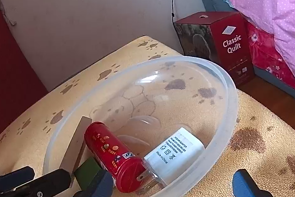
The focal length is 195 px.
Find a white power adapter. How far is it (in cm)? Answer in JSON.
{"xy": [173, 153], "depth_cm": 15.0}
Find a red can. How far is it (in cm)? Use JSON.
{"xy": [114, 153], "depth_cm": 15.8}
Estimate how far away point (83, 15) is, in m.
1.249
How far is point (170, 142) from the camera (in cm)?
15.8
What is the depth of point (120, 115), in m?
0.257
